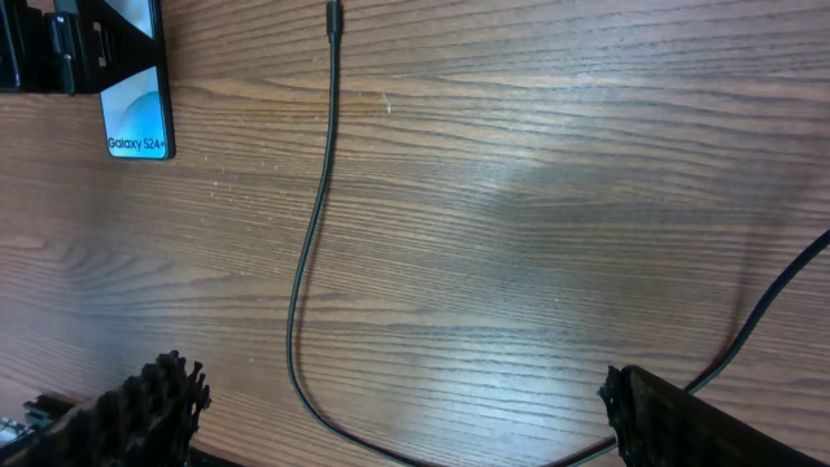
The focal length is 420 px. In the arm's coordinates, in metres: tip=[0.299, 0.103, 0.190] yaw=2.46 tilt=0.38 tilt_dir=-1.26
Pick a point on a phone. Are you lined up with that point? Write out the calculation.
Phone: pixel (136, 109)
Spot straight below the gripper: (508, 221)
Error right in the picture ≈ -0.316 m
Error up in the picture ≈ 0.075 m
Picture right, in the arm's axes = (cos(yaw), sin(yaw)) = (cos(2.46), sin(2.46)) = (-0.777, 0.630)
Picture up, in the arm's axes = (-sin(yaw), cos(yaw)) = (-0.630, -0.777)
Move = error right × picture right + error up × picture up = -0.316 × (-0.777, 0.630) + 0.075 × (-0.630, -0.777) = (0.198, -0.257) m
Goal = tip + move = (0.299, 0.103) + (0.198, -0.257) = (0.497, -0.154) m
Distance to move = √(0.198² + (-0.257)²) = 0.324 m
Lined up (within 0.02 m)? 0.324 ≥ 0.02, so no
